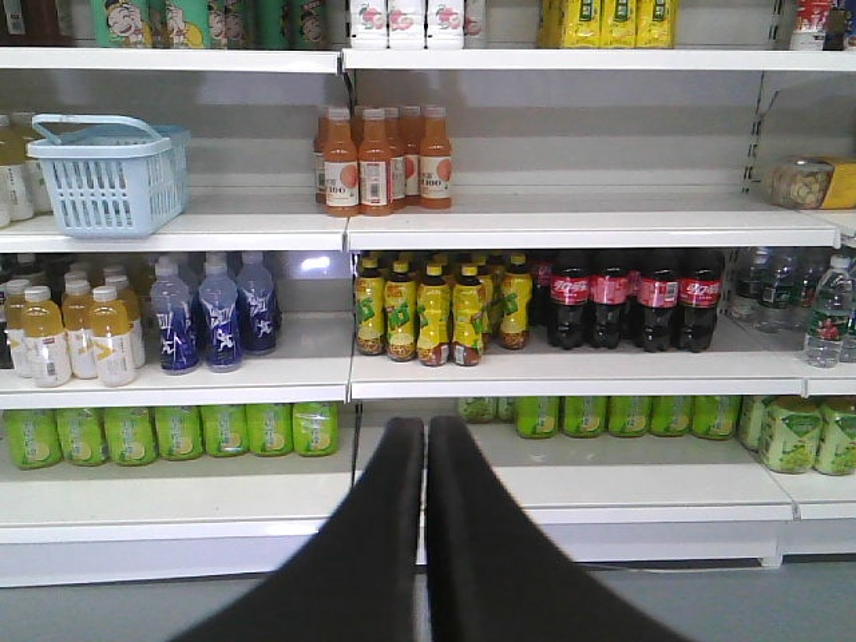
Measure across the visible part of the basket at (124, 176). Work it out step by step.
Actual size ≈ 24.8 cm
Endpoints: (44, 176), (186, 176)
Size in pixels = 186 − 44 = 142 px
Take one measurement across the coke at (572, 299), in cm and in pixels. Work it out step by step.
Actual size ≈ 7.7 cm
Endpoints: (550, 298), (587, 301)
Size in pixels = √((587 − 550)² + (301 − 298)²) = 37 px
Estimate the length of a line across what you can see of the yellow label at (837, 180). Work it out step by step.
Actual size ≈ 9.9 cm
Endpoints: (837, 158), (837, 207)
Size in pixels = 207 − 158 = 49 px
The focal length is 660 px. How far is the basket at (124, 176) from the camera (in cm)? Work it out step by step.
Depth = focal length × actual size ÷ size in pixels = 660 × 24.8 ÷ 142 = 115.3 cm
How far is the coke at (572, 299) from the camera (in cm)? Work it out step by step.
Depth = focal length × actual size ÷ size in pixels = 660 × 7.7 ÷ 37 = 137.4 cm
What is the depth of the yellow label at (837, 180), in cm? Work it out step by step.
Depth = focal length × actual size ÷ size in pixels = 660 × 9.9 ÷ 49 = 133.3 cm
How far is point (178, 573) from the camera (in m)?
1.33
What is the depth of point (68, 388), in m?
1.23
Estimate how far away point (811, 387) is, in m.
1.30
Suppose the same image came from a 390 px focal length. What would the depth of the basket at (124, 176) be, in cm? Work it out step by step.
Depth = focal length × actual size ÷ size in pixels = 390 × 24.8 ÷ 142 = 68.1 cm
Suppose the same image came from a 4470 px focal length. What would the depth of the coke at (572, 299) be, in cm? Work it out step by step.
Depth = focal length × actual size ÷ size in pixels = 4470 × 7.7 ÷ 37 = 930.2 cm
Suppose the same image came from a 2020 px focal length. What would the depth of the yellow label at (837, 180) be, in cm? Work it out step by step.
Depth = focal length × actual size ÷ size in pixels = 2020 × 9.9 ÷ 49 = 408.1 cm
